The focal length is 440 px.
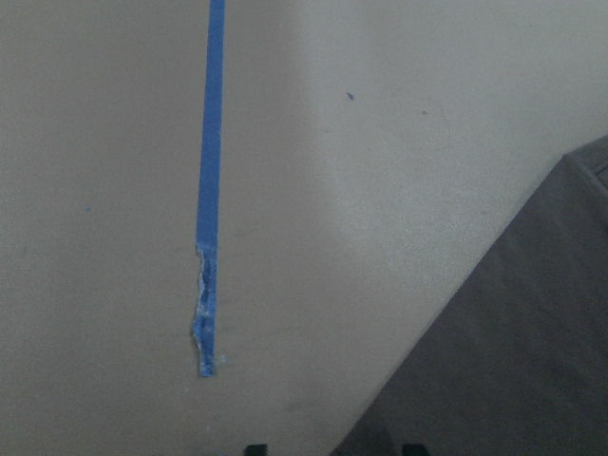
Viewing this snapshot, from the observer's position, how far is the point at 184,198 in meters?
0.216

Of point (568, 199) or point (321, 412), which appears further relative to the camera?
point (568, 199)

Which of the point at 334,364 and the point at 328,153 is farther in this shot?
the point at 328,153

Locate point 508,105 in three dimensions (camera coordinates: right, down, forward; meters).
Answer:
(0.121, -0.074, 0.262)

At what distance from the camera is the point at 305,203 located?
218 mm

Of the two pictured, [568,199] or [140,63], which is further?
[140,63]

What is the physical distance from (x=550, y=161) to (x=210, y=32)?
0.217 m

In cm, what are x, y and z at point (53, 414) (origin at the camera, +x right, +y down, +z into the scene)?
(-9.3, 6.8, 16.4)

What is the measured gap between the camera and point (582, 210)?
225 mm

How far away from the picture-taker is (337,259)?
203mm

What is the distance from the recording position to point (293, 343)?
18.2cm

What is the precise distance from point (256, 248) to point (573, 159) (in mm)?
180

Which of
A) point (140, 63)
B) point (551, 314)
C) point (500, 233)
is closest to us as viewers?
point (551, 314)

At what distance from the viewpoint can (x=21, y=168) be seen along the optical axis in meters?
0.220

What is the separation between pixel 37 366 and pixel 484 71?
0.286m

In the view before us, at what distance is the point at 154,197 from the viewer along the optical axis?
21.5cm

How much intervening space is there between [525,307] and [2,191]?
0.250m

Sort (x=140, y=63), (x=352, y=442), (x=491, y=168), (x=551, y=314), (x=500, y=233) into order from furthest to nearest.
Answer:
1. (x=140, y=63)
2. (x=491, y=168)
3. (x=500, y=233)
4. (x=551, y=314)
5. (x=352, y=442)

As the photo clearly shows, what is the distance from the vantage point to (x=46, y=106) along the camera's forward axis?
242mm

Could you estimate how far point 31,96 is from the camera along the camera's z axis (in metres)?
0.246

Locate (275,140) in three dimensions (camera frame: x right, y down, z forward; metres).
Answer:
(-0.015, -0.049, 0.239)

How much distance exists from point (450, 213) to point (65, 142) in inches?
7.93

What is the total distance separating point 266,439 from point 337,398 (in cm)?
3.1
